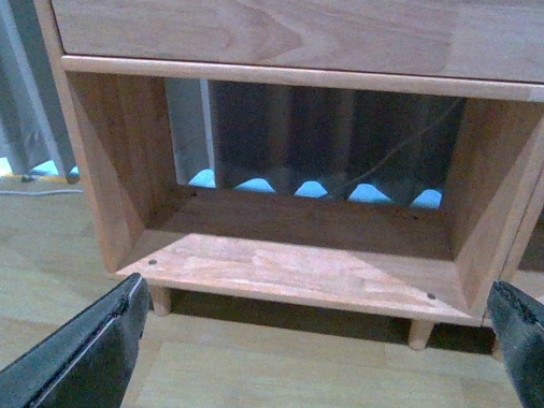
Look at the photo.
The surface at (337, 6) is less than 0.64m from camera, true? Yes
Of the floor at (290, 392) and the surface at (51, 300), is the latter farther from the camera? Yes
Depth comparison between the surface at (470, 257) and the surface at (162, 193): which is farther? The surface at (162, 193)
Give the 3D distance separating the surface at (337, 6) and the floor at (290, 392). 0.546m
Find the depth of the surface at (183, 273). 0.699m
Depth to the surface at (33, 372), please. 0.069m
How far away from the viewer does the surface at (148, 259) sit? 0.725m
